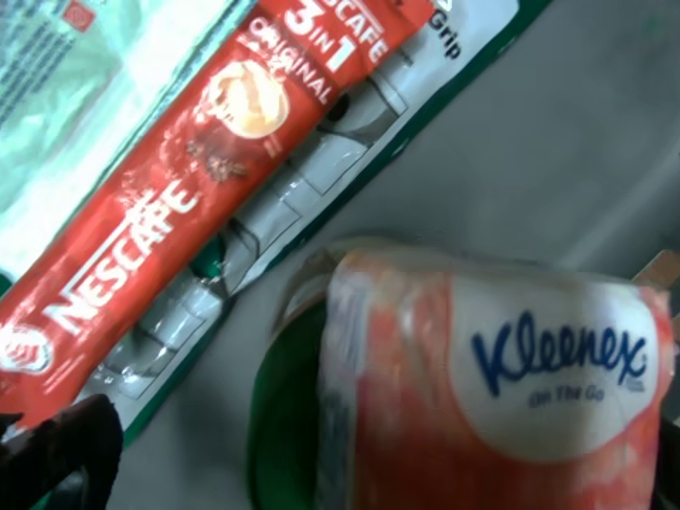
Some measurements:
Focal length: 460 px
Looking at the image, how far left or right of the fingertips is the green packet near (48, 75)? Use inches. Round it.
left by 3 in
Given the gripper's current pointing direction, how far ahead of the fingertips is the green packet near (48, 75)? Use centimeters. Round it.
approximately 4 cm
